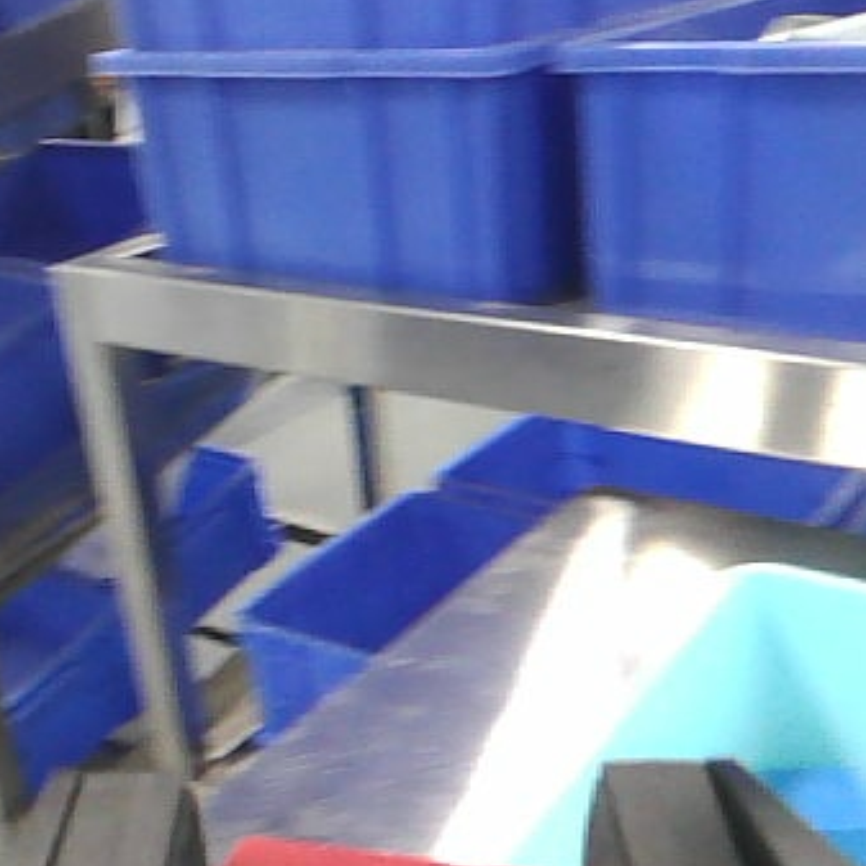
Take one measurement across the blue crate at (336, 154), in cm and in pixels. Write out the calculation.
Real size ≈ 15.7 cm
Edge pixels: (334, 53), (339, 282)
Apparent size = sqrt((339 - 334)^2 + (282 - 53)^2) = 229 px
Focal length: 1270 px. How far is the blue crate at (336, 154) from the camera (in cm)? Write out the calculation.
Depth = focal length * real size / apparent size = 1270 * 15.7 / 229 = 87.1 cm
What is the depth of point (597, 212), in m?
0.788
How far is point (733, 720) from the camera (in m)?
0.473
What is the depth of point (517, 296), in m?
0.841
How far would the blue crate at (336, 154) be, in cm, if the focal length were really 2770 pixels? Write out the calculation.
Depth = focal length * real size / apparent size = 2770 * 15.7 / 229 = 189.9 cm
